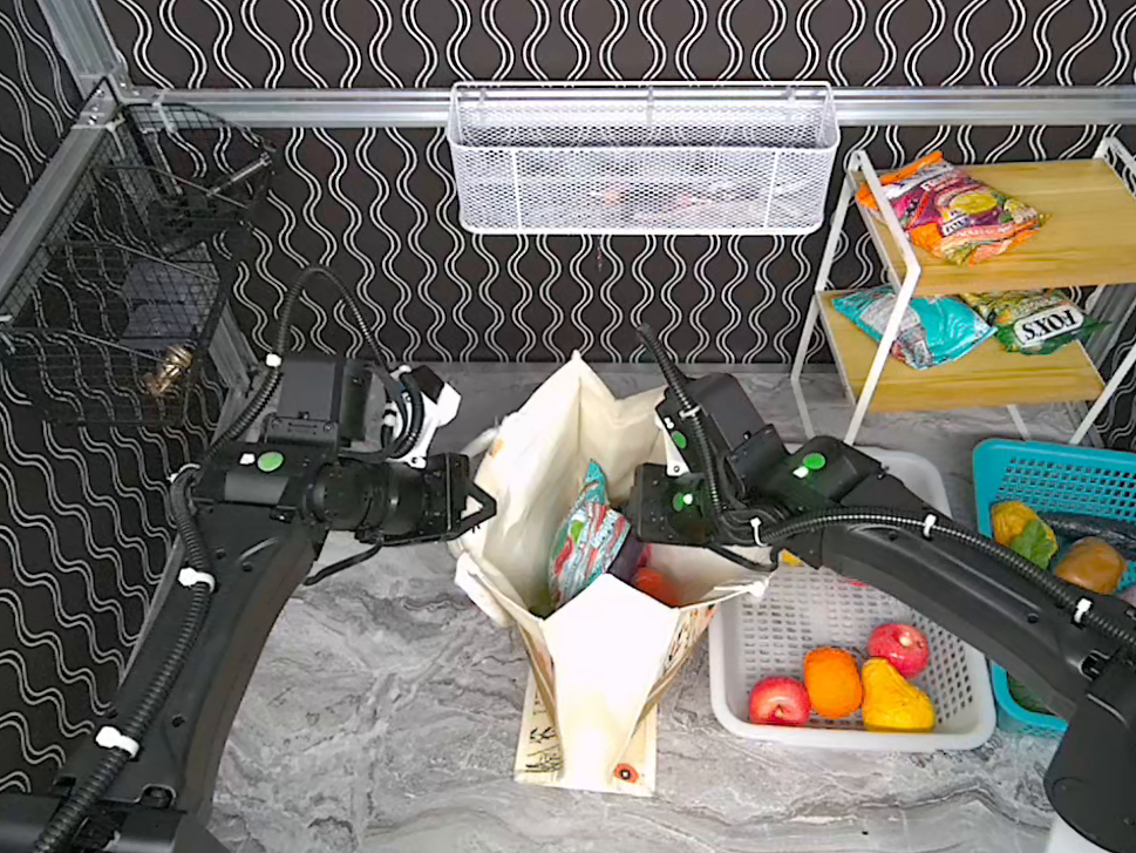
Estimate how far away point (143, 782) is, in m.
0.418
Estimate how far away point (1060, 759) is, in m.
0.492
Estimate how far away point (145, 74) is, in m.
0.935
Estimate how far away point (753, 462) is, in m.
0.639
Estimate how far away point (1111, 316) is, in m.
1.157
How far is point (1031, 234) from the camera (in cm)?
86.6
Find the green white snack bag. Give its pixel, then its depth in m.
(1024, 319), 1.013 m
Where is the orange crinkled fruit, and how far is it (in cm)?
(834, 674), 88.2 cm
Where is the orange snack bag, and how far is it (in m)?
(945, 210), 0.855 m
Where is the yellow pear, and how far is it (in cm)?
(891, 702), 86.0 cm
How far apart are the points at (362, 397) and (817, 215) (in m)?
0.542
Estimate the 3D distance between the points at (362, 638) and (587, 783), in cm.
30.2
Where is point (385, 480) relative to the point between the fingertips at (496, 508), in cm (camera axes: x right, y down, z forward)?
-6.8, -2.8, -12.2
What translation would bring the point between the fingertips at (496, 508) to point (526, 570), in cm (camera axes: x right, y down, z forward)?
1.5, 7.2, 13.1
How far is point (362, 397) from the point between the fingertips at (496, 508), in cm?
18.3
